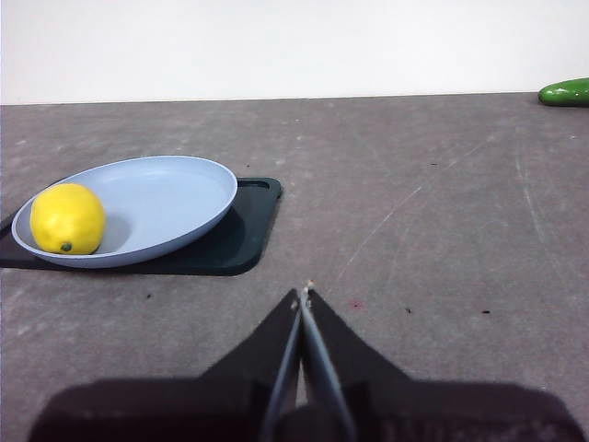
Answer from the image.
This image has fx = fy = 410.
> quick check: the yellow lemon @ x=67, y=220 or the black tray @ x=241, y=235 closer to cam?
The yellow lemon is closer to the camera.
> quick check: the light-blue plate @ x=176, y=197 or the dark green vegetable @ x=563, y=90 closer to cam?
The light-blue plate is closer to the camera.
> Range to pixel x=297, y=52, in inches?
Its depth is about 28.6 inches.
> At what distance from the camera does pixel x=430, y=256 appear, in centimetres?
Pixel x=430, y=256 sits about 34.8 centimetres away.
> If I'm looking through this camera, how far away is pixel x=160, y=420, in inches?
About 2.1 inches.
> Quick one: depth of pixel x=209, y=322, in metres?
It's roughly 0.298 metres from the lens.
